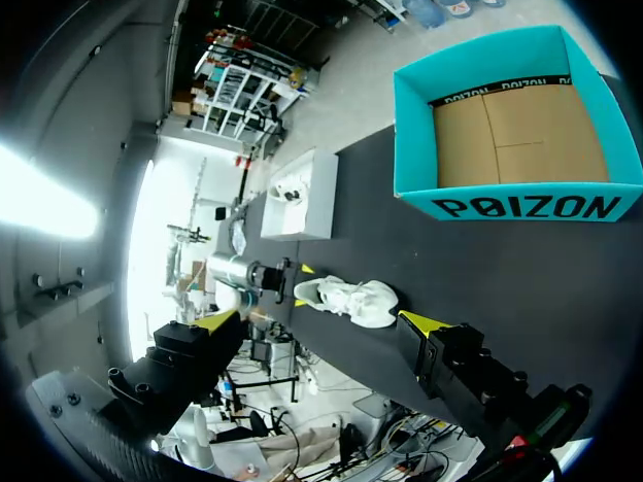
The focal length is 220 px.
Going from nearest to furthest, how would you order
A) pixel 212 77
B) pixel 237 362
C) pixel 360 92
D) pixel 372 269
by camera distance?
pixel 372 269 → pixel 360 92 → pixel 237 362 → pixel 212 77

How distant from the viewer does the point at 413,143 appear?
13.52 inches

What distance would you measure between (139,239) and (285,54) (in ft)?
15.21

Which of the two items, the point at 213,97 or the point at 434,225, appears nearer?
the point at 434,225

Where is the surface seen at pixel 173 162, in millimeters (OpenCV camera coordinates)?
(-3340, -1769, 3874)

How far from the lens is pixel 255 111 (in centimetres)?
362.1

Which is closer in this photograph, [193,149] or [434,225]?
[434,225]

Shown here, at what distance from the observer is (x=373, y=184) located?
56.4 cm

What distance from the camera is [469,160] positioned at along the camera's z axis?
1.100 feet

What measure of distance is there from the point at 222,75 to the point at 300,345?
3965 millimetres

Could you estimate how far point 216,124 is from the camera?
13.597 ft

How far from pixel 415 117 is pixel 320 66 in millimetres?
3621

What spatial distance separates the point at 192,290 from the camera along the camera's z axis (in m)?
3.88

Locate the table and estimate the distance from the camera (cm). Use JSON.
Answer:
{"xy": [324, 322], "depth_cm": 65.5}

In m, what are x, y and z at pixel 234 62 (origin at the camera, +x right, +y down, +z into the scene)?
(-1.297, -2.657, 2.237)

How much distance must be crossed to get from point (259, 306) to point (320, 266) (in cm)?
61.2

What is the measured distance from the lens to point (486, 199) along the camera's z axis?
0.22 meters

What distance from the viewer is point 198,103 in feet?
10.87
